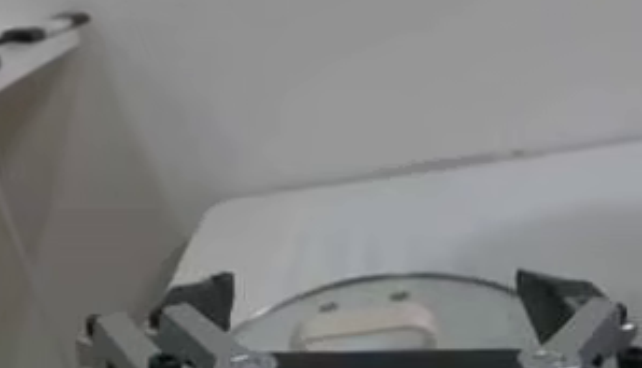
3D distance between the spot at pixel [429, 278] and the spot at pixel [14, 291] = 55.2 centimeters
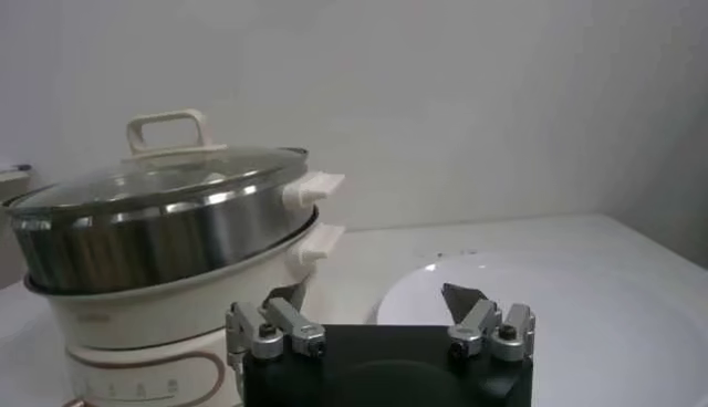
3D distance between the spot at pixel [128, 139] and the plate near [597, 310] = 56.9 centimeters
